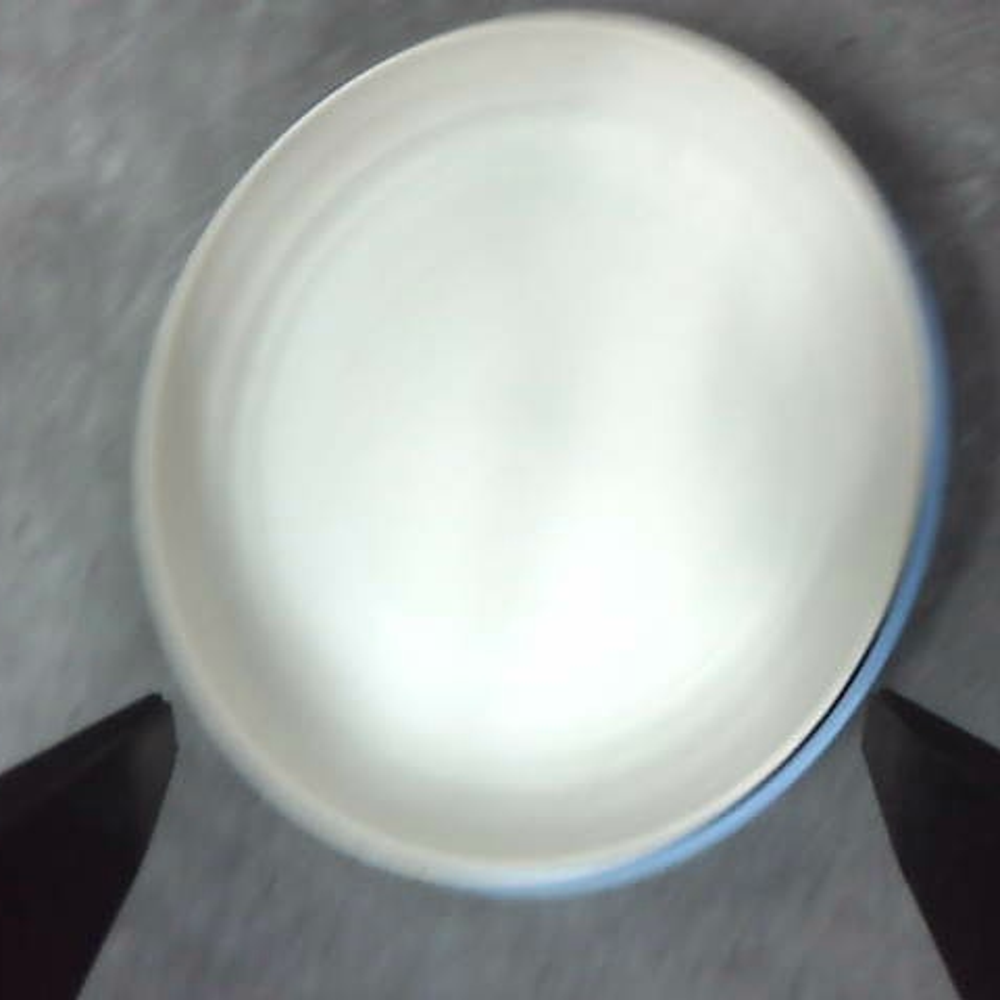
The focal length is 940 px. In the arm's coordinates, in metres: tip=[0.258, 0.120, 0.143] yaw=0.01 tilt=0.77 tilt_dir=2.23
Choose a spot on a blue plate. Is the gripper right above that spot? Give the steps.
Blue plate: pixel (878, 667)
Spot straight below the gripper: (749, 718)
Error right in the picture ≈ 0.028 m
Error up in the picture ≈ 0.011 m
Picture right, in the arm's axes = (cos(yaw), sin(yaw)) = (cos(0.01), sin(0.01)) = (1.000, 0.010)
Picture up, in the arm's axes = (-sin(yaw), cos(yaw)) = (-0.010, 1.000)
Move = error right · picture right + error up · picture up = 0.028 · (1.000, 0.010) + 0.011 · (-0.010, 1.000) = (0.028, 0.011) m
New position = tip + move = (0.258, 0.120) + (0.028, 0.011) = (0.286, 0.131) m
Length of the move = √(0.028² + 0.011²) = 0.030 m
Lined up (within 0.02 m)? 0.030 ≥ 0.02, so no
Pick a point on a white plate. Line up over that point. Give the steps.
White plate: pixel (534, 438)
Spot straight below the gripper: (749, 718)
Error right in the picture ≈ -0.057 m
Error up in the picture ≈ 0.073 m
Picture right, in the arm's axes = (cos(yaw), sin(yaw)) = (cos(0.01), sin(0.01)) = (1.000, 0.010)
Picture up, in the arm's axes = (-sin(yaw), cos(yaw)) = (-0.010, 1.000)
Move = error right · picture right + error up · picture up = -0.057 · (1.000, 0.010) + 0.073 · (-0.010, 1.000) = (-0.058, 0.072) m
New position = tip + move = (0.258, 0.120) + (-0.058, 0.072) = (0.200, 0.192) m
Length of the move = √((-0.058)² + 0.072²) = 0.092 m
Lined up before moving (within 0.02 m)? 0.092 ≥ 0.02, so no
